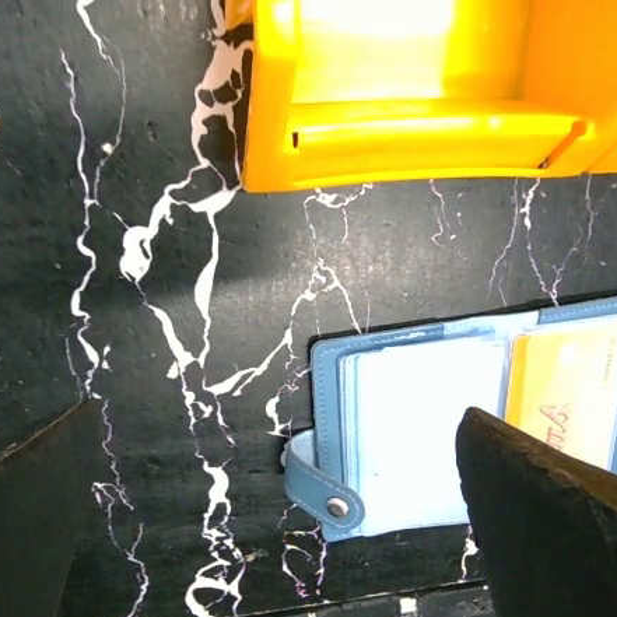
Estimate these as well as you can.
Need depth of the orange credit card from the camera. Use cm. 27.1 centimetres or so.
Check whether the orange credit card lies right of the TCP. yes
